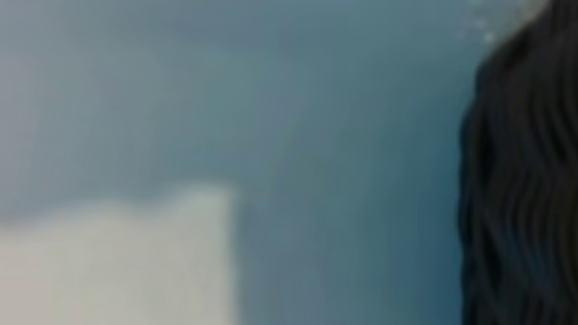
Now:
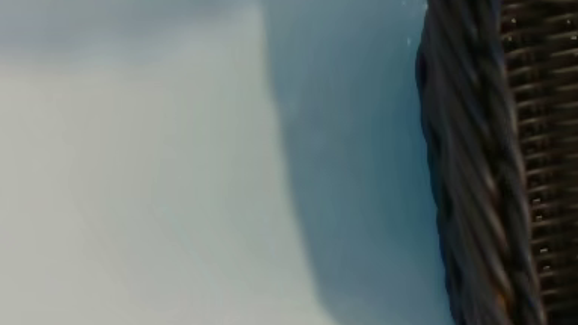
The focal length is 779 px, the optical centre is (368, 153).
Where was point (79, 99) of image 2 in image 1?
out of view
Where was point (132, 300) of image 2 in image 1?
out of view
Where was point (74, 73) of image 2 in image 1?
out of view
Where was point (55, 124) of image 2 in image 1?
out of view
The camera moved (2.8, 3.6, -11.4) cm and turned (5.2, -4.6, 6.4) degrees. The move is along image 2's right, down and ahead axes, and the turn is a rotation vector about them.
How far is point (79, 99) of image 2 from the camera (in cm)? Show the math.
In image 1: out of view, so can't triangulate
Depth ≈ 17.7 cm
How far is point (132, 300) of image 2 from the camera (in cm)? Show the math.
In image 1: out of view, so can't triangulate
Depth ≈ 18.0 cm
